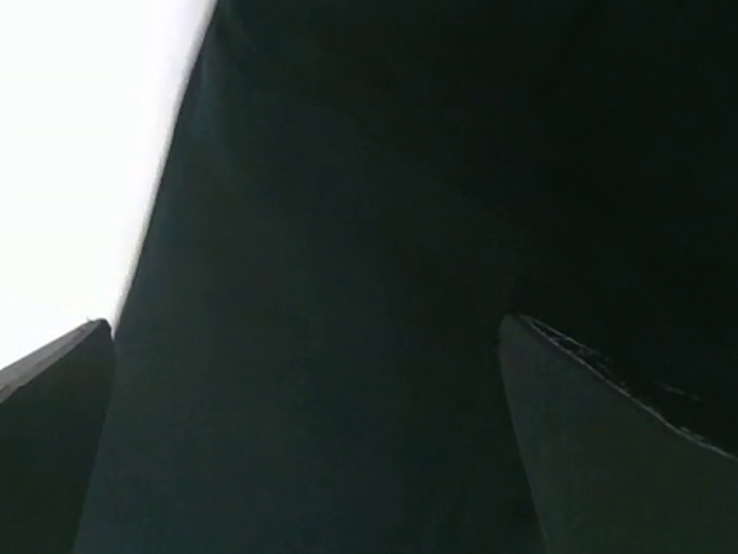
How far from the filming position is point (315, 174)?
18.1 cm

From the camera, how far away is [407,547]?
8.30 inches

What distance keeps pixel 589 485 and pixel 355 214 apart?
9.7cm

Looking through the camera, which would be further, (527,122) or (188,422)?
(188,422)

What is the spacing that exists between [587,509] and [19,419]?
0.290 ft

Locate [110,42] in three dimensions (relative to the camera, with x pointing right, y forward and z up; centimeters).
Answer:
(-8.0, 19.7, 7.2)

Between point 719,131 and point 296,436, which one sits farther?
point 296,436

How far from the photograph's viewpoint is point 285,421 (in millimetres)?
210

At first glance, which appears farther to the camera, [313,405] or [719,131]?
[313,405]

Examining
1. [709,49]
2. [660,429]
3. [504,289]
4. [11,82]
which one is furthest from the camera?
[11,82]

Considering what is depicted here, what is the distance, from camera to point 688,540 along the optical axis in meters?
0.08

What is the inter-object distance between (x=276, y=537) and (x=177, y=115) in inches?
5.59

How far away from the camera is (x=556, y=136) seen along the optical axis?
0.16m

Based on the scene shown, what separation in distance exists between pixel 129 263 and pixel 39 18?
8.3cm

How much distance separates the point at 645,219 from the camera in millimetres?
163

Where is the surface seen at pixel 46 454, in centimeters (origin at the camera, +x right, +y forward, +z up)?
(-5.3, 10.6, -2.9)

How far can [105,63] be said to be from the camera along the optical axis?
0.20 metres

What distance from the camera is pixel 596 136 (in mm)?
160

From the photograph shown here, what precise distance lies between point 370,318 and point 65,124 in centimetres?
11.9

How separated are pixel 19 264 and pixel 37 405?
152 mm

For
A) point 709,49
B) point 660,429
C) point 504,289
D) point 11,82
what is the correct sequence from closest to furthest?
1. point 660,429
2. point 709,49
3. point 504,289
4. point 11,82

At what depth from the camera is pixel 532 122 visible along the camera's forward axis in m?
0.16

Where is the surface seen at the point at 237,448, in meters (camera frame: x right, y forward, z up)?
(-0.044, 0.220, -0.057)
